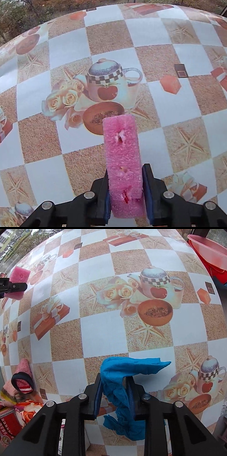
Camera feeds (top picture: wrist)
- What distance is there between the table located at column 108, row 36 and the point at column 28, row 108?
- about 16.2cm
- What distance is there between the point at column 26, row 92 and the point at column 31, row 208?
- about 17.5cm
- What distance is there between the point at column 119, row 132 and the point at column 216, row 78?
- about 21.5cm
